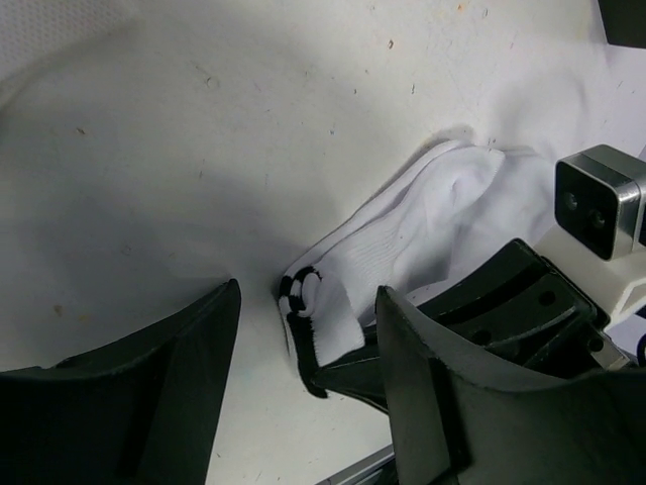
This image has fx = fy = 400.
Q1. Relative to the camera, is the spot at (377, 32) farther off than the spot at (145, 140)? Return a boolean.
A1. true

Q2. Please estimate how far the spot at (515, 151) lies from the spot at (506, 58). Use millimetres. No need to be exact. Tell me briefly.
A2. As the crow flies, the spot at (515, 151) to the spot at (506, 58) is 79mm.

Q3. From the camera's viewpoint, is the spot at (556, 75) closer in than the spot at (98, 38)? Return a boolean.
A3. false

